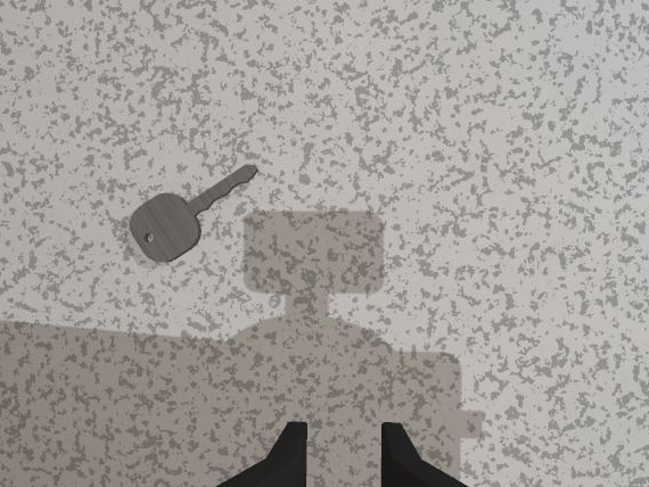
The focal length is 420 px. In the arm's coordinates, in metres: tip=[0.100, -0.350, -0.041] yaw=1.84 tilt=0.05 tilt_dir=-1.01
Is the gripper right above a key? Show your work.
Key: at (179, 219)
Spot straight below the gripper: (349, 410)
Error right in the picture ~ -0.072 m
Error up in the picture ~ 0.081 m
Picture right, in the arm's axes = (cos(yaw), sin(yaw)) = (cos(1.84), sin(1.84)) = (-0.266, 0.964)
Picture up, in the arm's axes = (-sin(yaw), cos(yaw)) = (-0.964, -0.266)
Move = error right * picture right + error up * picture up = -0.072 * (-0.266, 0.964) + 0.081 * (-0.964, -0.266) = (-0.059, -0.091) m
Target = tip + move = (0.100, -0.350) + (-0.059, -0.091) = (0.041, -0.441) m
Length of the move = sqrt((-0.059)**2 + (-0.091)**2) = 0.108 m
Lined up (within 0.02 m)? 0.108 >= 0.02, so no
